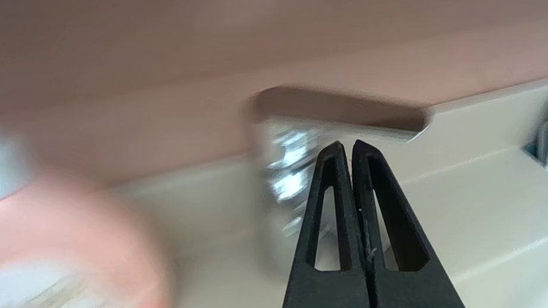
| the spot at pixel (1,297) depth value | 0.19 meters |
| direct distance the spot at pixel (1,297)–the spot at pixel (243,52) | 0.19 meters |
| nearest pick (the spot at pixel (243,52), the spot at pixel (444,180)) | the spot at pixel (243,52) |
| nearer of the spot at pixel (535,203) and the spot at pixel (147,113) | the spot at pixel (147,113) |
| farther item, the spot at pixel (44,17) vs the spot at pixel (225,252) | the spot at pixel (225,252) |
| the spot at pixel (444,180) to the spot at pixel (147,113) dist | 0.29 meters |
